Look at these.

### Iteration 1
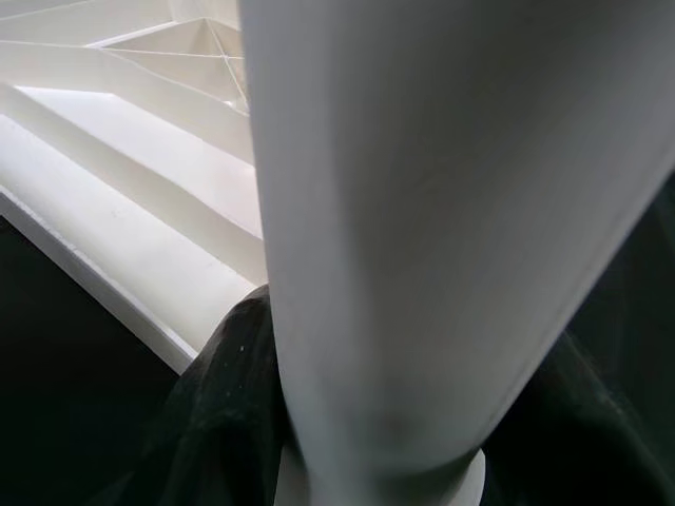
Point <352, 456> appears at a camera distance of sixty-one millimetres.
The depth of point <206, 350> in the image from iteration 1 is sixty-four millimetres.
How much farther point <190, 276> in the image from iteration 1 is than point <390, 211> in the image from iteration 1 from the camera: one hundred twenty-eight millimetres.

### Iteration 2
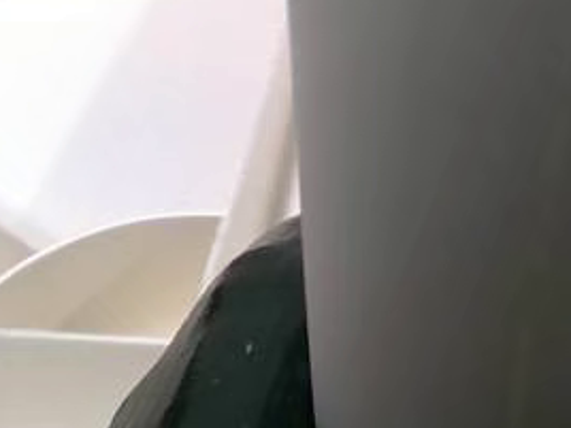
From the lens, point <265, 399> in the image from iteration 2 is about sixty-one millimetres away.
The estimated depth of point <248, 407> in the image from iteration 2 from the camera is sixty millimetres.
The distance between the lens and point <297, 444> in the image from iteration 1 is sixty-six millimetres.
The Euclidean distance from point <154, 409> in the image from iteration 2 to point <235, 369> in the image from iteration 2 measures six millimetres.
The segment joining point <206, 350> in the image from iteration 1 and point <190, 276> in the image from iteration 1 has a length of one hundred twenty-three millimetres.
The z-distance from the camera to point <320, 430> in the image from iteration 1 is sixty-one millimetres.
